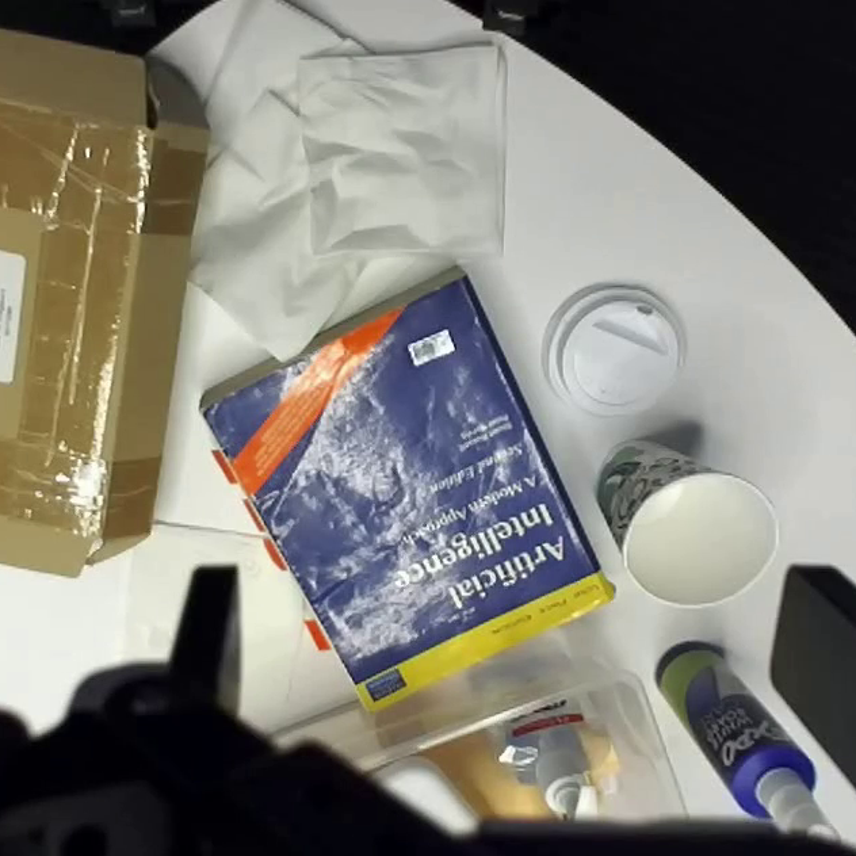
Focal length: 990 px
Q1. Sweeping your gaze up the frame from its lower edge, which would you notice first, the bottle at (730,723) or the cup lid?
A1. The bottle

Q2. Which half of the frame is the worse place to drop a tool that must not touch the cup lid, right or left?
A2. Right

Q3. Turning the camera which way, right or left, would succeed in moving the carton at (54,324) toward the centre of the frame?
A3. Left

